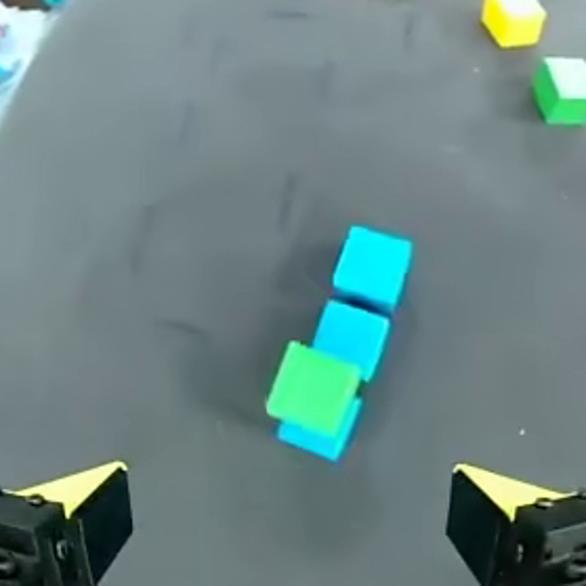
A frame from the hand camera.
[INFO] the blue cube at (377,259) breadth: 3.2 cm
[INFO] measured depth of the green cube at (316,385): 17.0 cm
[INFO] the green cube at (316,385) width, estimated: 3.0 cm
